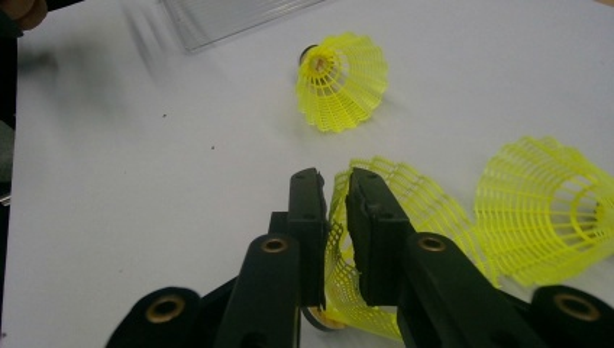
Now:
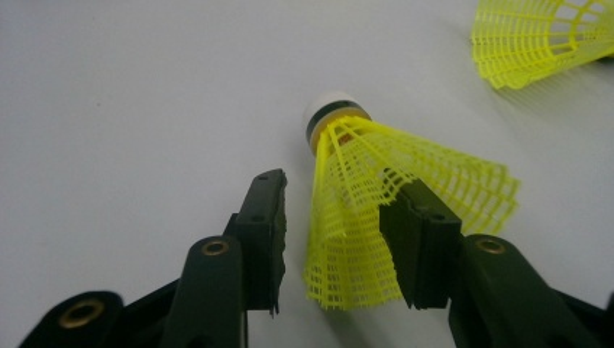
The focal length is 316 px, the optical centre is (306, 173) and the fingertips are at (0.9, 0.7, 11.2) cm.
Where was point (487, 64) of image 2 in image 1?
[492, 239]
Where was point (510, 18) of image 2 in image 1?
[510, 195]
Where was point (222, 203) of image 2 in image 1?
out of view
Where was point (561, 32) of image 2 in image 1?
[561, 211]
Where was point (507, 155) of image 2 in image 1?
out of view
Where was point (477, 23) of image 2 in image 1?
[478, 197]
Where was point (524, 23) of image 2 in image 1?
[525, 201]
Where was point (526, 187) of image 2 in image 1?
out of view
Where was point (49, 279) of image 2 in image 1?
out of view
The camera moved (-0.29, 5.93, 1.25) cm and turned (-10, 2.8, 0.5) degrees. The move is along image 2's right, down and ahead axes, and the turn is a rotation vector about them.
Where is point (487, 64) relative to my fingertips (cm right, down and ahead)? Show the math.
Match in image 1: (492, 239)
Lens distortion: small
Corrected for the turn = (492, 239) rotated by (10, -2.8, -0.5) degrees = (469, 180)
Disparity in y = 180 - 64 = 116 px
Pixels from centre = 180 - 173 = 7 px
Depth = (focal length * move down - pixels from centre * move ahead) / disparity = (316 * 5.93 - 7 * 1.25) / 116 = (1873.88 - 8.75) / 116 = 1865.13 / 116 = 16.1 cm
Right of the camera ≈ 9.4 cm
Down from the camera ≈ -5.6 cm
Offset = (right, down, depth) - fingertips = (9.4, -5.6, 16.1) - (0.9, 0.7, 11.2) = (8.5, -6.3, 4.9) cm
If I closed now, would that point be between the fingertips? no
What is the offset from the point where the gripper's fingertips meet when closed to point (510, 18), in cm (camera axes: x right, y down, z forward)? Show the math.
Match in image 1: (510, 195)
Lens distortion: small
Corrected for the turn = (510, 195) rotated by (10, -2.8, -0.5) degrees = (489, 138)
Disparity in y = 138 - 18 = 120 px
Pixels from centre = 138 - 173 = -35 px
Depth = (focal length * move down - pixels from centre * move ahead) / disparity = (316 * 5.93 - (-35) * 1.25) / 120 = (1873.88 - (-43.75)) / 120 = 1917.63 / 120 = 16.0 cm
Right of the camera ≈ 10.5 cm
Down from the camera ≈ -7.9 cm
Offset = (right, down, depth) - fingertips = (10.5, -7.9, 16.0) - (0.9, 0.7, 11.2) = (9.6, -8.6, 4.8) cm
If I closed now, would that point be between the fingertips? no
